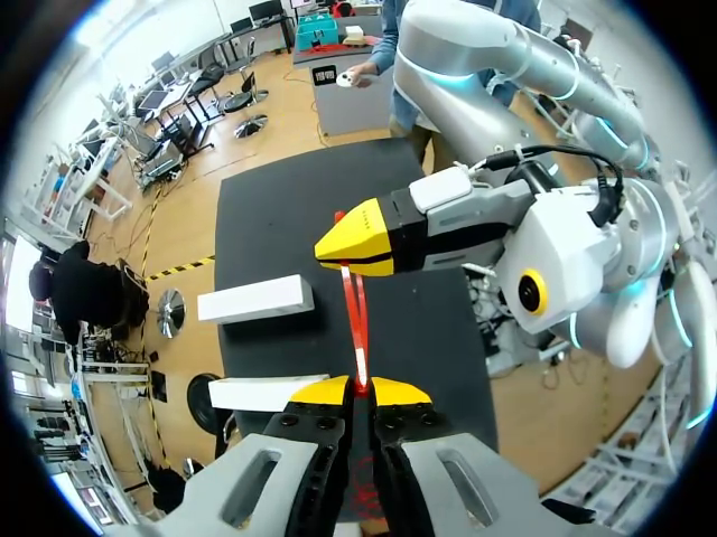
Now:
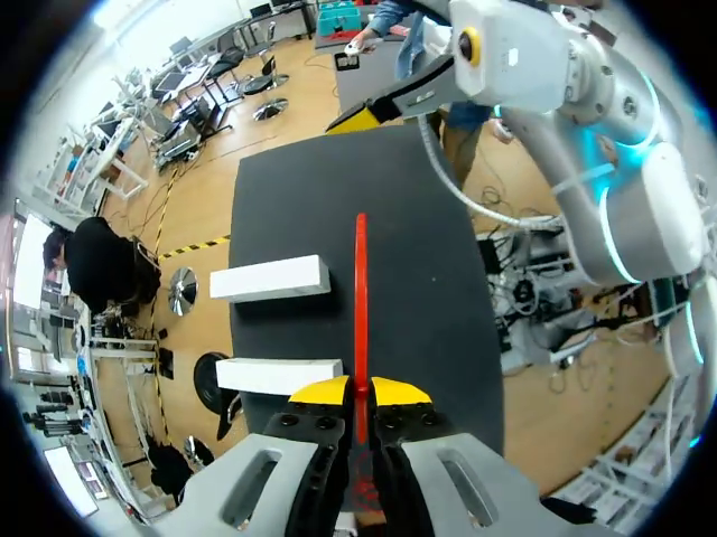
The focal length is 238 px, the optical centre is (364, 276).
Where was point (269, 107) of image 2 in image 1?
[249, 124]
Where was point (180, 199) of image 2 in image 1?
[165, 220]
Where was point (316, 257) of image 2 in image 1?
[298, 277]
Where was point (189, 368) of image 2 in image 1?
[182, 390]
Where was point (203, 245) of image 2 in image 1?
[189, 266]
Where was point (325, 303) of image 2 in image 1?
[309, 321]
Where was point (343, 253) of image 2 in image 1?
[325, 270]
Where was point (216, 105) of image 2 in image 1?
[198, 123]
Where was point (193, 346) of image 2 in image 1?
[184, 368]
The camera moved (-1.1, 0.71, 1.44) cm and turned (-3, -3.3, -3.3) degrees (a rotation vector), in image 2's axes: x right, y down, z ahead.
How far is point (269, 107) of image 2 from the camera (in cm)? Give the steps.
Match in image 1: (249, 124)
Lens distortion: too large to triangulate
Estimated depth ≈ 178.3 cm
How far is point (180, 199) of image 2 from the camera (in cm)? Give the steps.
Match in image 1: (165, 220)
Lens distortion: too large to triangulate
Estimated depth ≈ 164.4 cm
